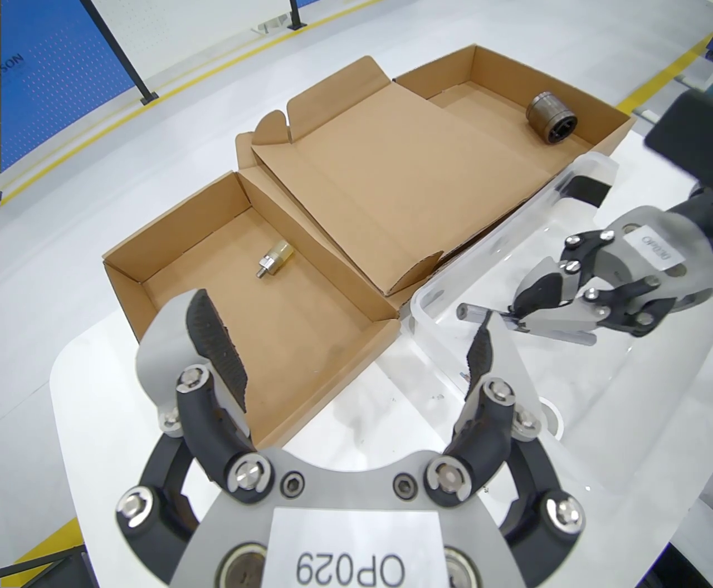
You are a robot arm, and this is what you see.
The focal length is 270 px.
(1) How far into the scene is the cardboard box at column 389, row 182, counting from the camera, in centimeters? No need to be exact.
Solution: 35 cm
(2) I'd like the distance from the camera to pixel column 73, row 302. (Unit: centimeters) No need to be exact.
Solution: 126 cm
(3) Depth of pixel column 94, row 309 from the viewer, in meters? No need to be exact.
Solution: 1.23 m
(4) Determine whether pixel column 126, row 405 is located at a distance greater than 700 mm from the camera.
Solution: No
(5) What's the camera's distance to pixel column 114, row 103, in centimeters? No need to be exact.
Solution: 195 cm
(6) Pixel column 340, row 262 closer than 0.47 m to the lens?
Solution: Yes
